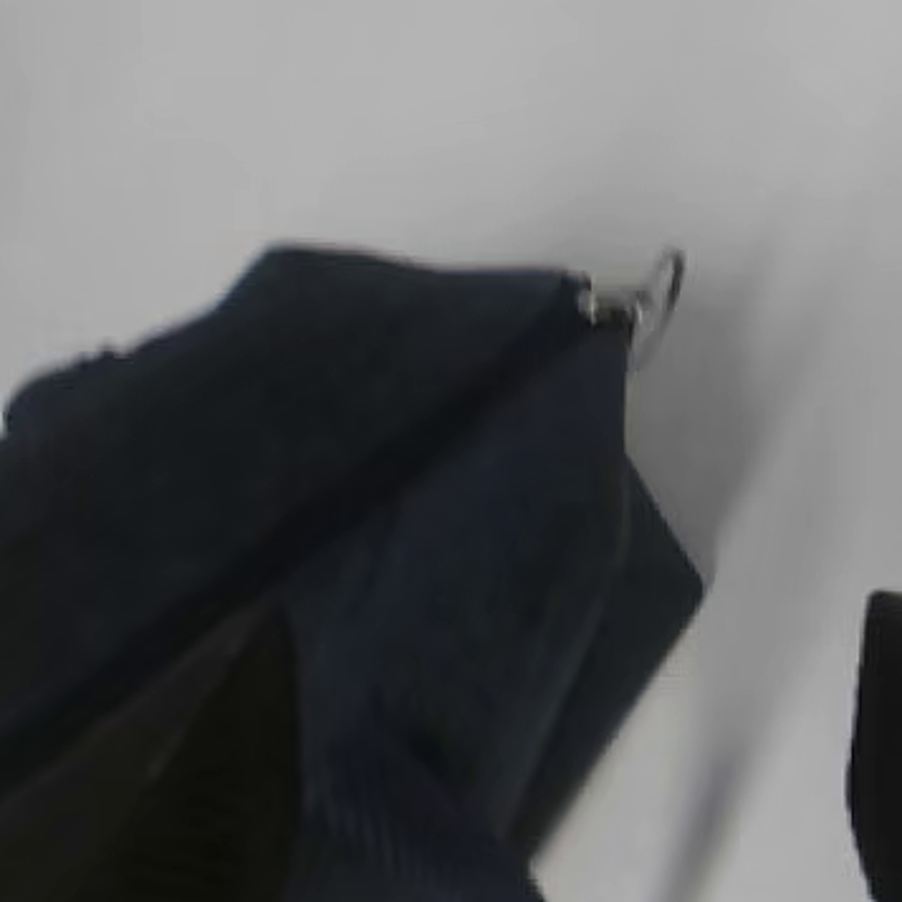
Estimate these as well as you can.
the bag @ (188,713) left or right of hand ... left
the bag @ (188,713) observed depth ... 9.4 cm
